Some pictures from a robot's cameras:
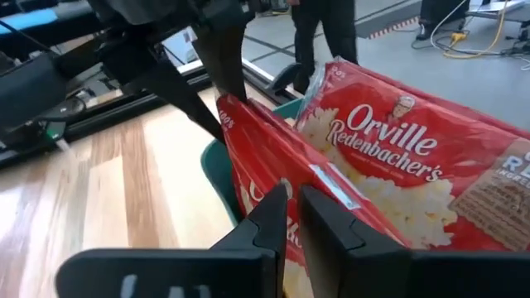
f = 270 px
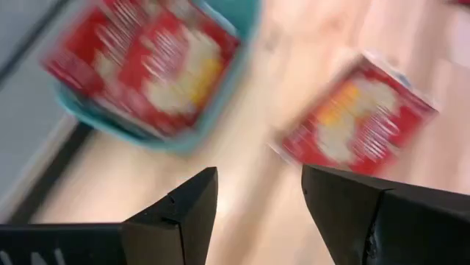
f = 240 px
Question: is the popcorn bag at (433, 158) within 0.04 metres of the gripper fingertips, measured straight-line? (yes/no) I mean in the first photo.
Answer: no

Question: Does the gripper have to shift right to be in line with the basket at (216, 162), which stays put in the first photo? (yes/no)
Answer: no

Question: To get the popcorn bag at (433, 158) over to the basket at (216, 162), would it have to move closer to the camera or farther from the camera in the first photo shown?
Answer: farther

